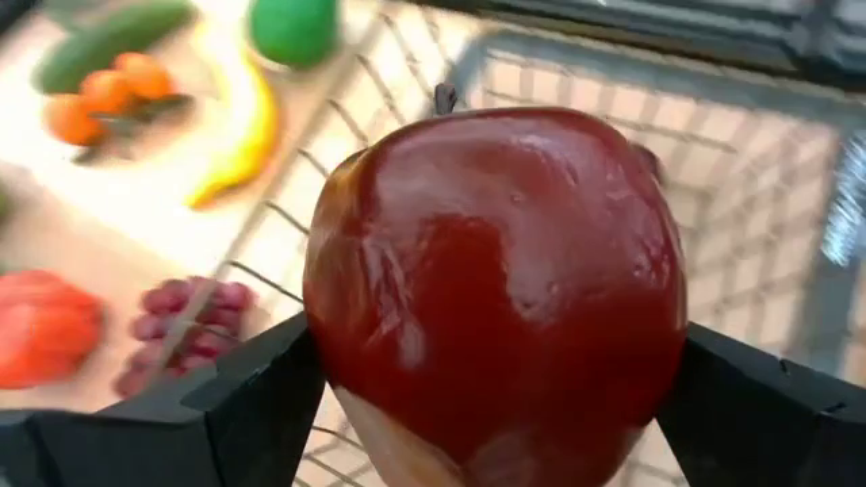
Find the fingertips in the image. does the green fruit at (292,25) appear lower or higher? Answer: higher
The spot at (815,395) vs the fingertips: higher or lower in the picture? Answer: lower
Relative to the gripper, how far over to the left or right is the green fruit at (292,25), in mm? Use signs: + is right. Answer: -124
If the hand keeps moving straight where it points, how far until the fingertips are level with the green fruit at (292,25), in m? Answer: 0.289
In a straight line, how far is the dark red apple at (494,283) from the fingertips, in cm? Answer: 4.5
